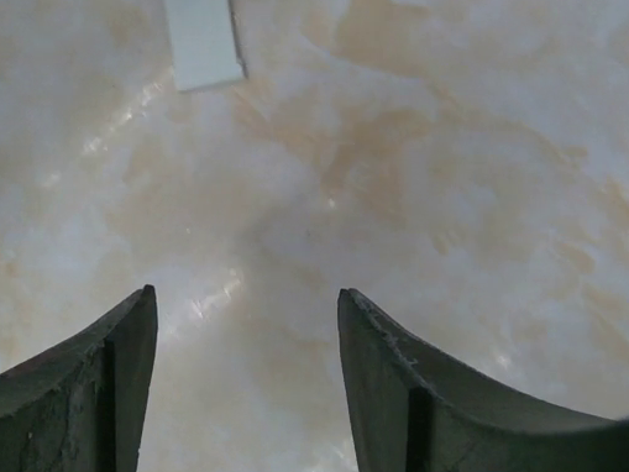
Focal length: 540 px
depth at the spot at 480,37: 19 centimetres
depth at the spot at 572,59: 18 centimetres
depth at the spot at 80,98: 20 centimetres
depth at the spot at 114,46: 20 centimetres
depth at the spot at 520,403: 8 centimetres
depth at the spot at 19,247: 21 centimetres
